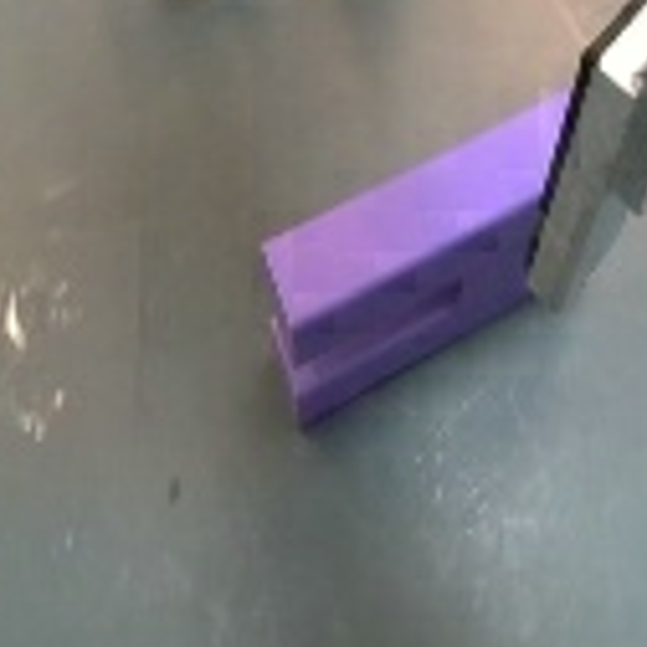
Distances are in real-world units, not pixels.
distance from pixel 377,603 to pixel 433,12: 15.9 centimetres
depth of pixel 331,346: 20.7 centimetres
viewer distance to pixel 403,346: 23.1 centimetres
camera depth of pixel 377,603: 22.4 centimetres
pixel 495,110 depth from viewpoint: 27.6 centimetres
